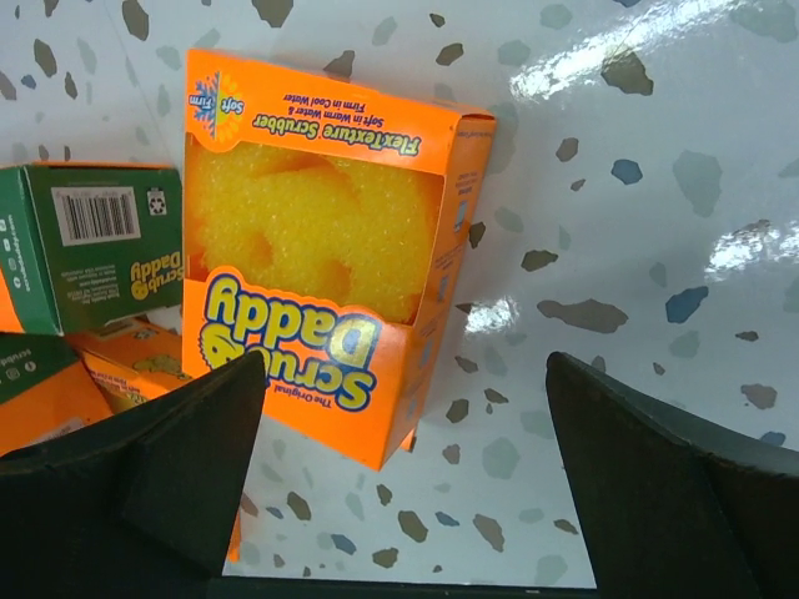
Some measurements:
Input: If a sideways scanning beam hits the shelved sponge pack near <331, 196> after the green-backed pack near <90, 231>, is it travelling toward the left or right?
Output: Right
Input: If this photo were flipped left to right, which half would the green-backed pack near <90, 231> appear in, left or right?
Output: Right
